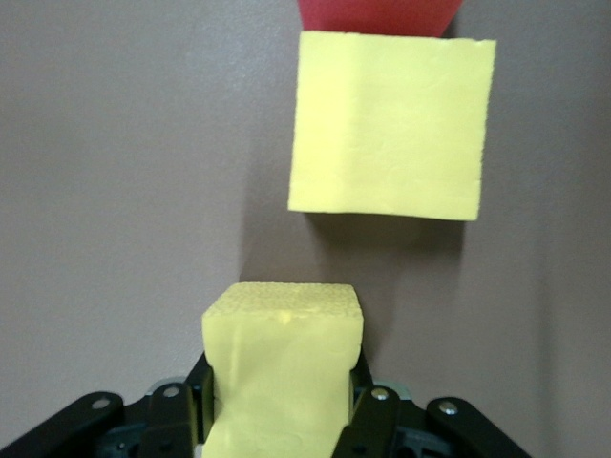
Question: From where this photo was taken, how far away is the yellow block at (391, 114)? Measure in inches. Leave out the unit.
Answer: 5

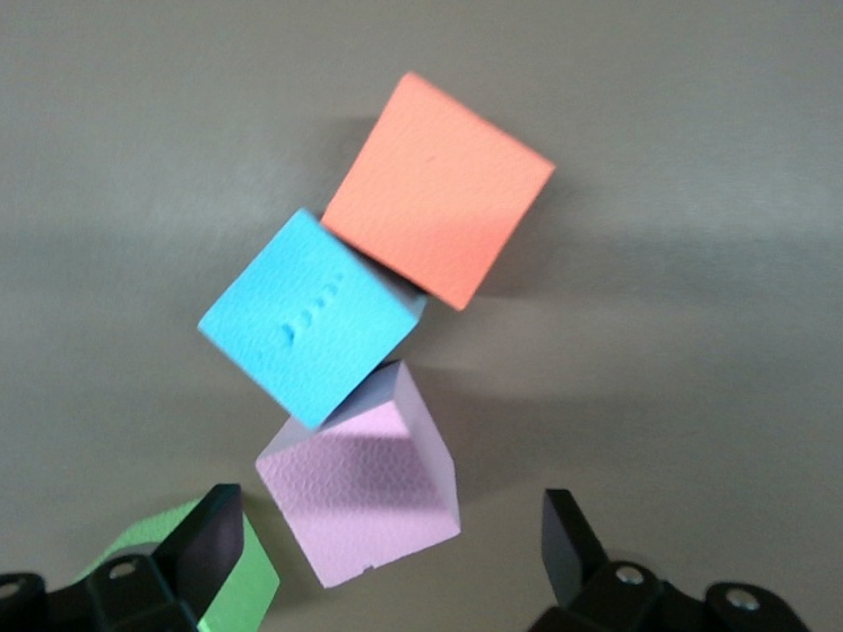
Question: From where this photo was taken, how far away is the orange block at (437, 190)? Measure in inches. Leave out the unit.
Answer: 7

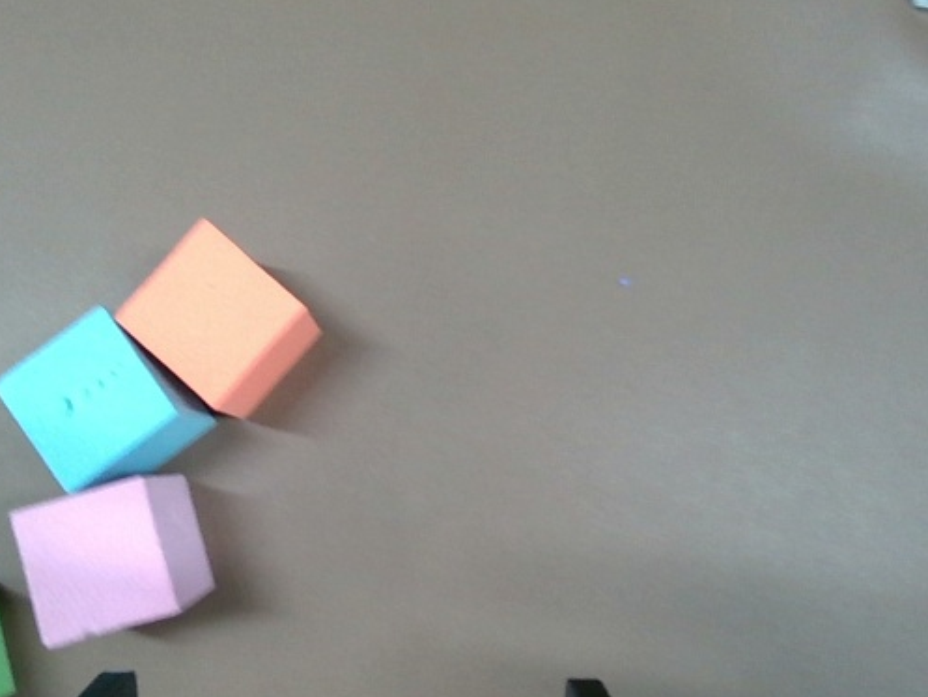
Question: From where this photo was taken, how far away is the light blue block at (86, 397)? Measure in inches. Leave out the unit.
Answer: 12

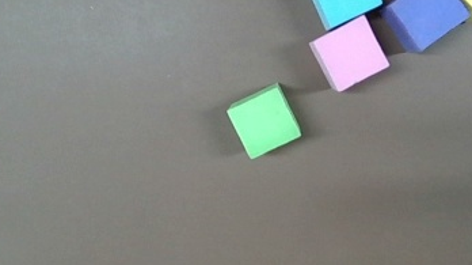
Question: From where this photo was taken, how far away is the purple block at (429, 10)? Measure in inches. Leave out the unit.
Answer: 21

